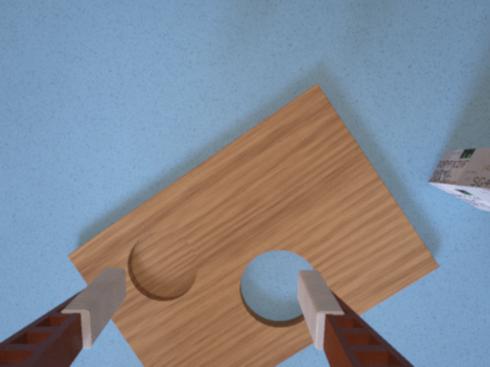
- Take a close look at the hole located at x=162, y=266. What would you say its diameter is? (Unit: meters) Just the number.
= 0.045
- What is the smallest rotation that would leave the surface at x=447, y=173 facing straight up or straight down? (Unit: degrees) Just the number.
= 90
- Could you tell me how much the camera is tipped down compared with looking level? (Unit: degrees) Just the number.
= 85
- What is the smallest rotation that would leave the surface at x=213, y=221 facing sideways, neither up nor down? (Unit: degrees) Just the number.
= 90
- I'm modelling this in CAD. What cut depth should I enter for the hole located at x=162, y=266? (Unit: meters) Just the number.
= 0.006
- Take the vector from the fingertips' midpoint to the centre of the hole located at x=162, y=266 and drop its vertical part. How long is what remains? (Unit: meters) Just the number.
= 0.044
